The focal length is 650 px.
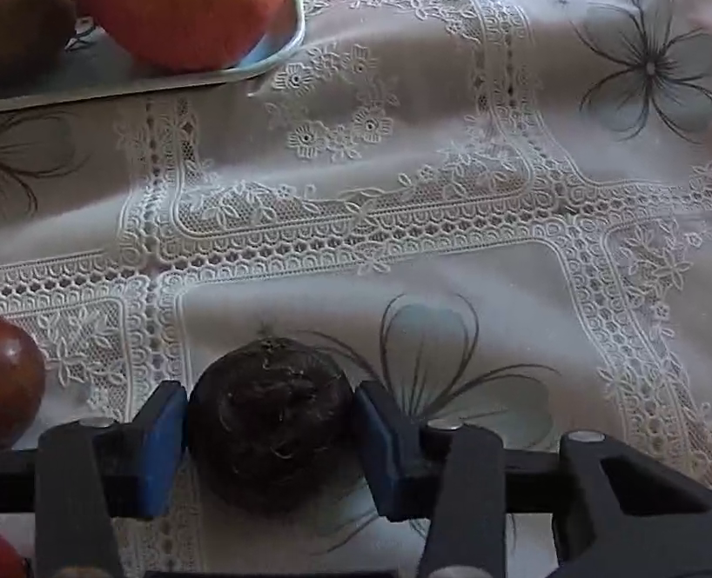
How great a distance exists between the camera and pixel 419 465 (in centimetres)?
9.7

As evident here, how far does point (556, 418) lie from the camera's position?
0.557ft

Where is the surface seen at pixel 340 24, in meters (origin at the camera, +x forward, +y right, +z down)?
(0.226, -0.004, -0.097)

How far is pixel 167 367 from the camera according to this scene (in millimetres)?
179

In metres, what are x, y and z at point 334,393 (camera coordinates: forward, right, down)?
(0.134, -0.004, 0.022)

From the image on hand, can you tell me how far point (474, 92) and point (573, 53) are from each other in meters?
0.044

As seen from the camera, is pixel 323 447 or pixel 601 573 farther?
pixel 323 447

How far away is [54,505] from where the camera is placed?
6.7 cm

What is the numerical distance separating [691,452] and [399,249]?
108 mm

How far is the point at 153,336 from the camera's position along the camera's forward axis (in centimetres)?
18.3

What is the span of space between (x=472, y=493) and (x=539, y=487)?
0.017 meters

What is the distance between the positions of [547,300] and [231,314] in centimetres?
9.3

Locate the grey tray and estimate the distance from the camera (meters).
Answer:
(84, 95), 0.205 meters

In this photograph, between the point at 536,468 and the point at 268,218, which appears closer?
the point at 536,468

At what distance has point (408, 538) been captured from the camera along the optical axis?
0.498 feet

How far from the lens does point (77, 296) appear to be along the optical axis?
0.624ft

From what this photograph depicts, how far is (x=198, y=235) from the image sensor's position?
20.0cm

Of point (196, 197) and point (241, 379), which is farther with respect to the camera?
point (196, 197)

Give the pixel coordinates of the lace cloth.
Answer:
(650,234)
